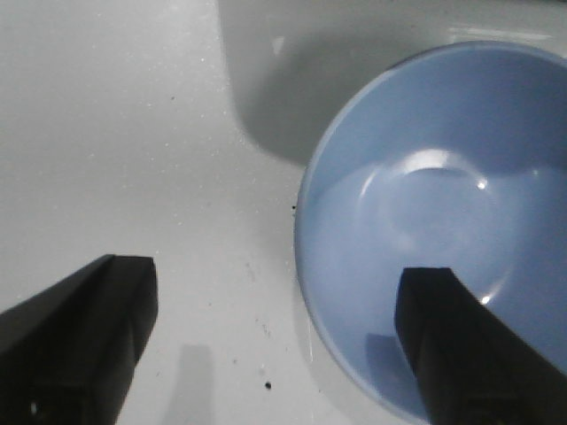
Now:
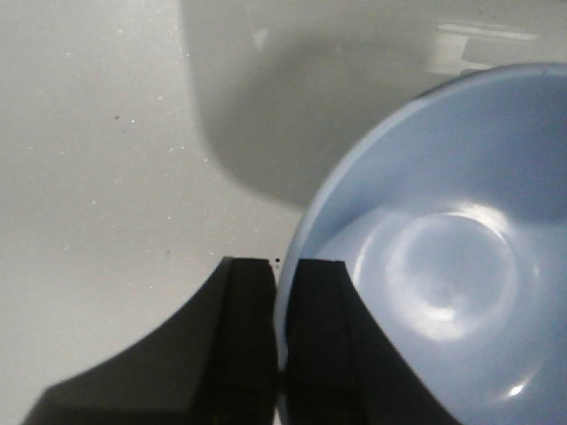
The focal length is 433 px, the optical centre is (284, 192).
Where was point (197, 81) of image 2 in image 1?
[232, 71]
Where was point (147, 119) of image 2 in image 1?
[194, 100]
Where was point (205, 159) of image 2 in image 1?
[238, 131]
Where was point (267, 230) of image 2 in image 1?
[284, 186]
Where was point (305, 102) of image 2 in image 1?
[314, 86]
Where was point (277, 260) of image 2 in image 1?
[293, 207]
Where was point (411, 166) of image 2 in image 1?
[394, 129]
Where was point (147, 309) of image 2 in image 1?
[191, 246]
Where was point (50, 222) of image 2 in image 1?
[119, 178]
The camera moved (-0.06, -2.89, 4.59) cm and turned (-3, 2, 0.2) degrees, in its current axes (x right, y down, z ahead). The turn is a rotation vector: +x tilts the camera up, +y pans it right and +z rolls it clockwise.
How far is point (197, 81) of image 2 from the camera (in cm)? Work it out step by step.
Match in image 1: (232, 71)
Lens distortion: small
Without the rotation = (232, 71) rotated by (3, -2, -0.2) degrees = (215, 46)
Shift in y = 46 - 81 = -35 px
Pixels from centre = 46 - 192 = -146 px
Depth = (focal length * move down - pixels from centre * move ahead) / shift = (433 * (-2.89) - (-146) * 4.59) / (-35) = (-1251.37 - (-670.14)) / (-35) = -581.23 / (-35) = 16.6 cm
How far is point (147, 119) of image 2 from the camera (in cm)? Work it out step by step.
Match in image 1: (194, 100)
Lens distortion: small
Without the rotation = (194, 100) rotated by (3, -2, -0.2) degrees = (176, 76)
Shift in y = 76 - 119 = -43 px
Pixels from centre = 76 - 192 = -116 px
Depth = (focal length * move down - pixels from centre * move ahead) / shift = (433 * (-2.89) - (-116) * 4.59) / (-43) = (-1251.37 - (-532.44)) / (-43) = -718.93 / (-43) = 16.7 cm
